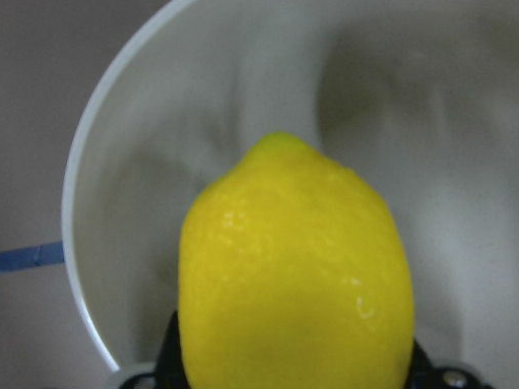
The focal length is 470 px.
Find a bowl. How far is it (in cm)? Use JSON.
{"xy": [414, 59], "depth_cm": 18.6}
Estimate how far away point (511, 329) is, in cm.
19.3
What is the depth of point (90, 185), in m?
0.20
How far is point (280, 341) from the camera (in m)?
0.13
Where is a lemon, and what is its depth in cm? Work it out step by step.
Pixel: (298, 305)
Endpoints: (179, 270), (407, 270)
Size in the image = 407 - 179 = 228 px
True size ~ 6.6 cm
Distance from the camera = focal length * true size / size in the image = 470 * 6.6 / 228 = 13.6 cm
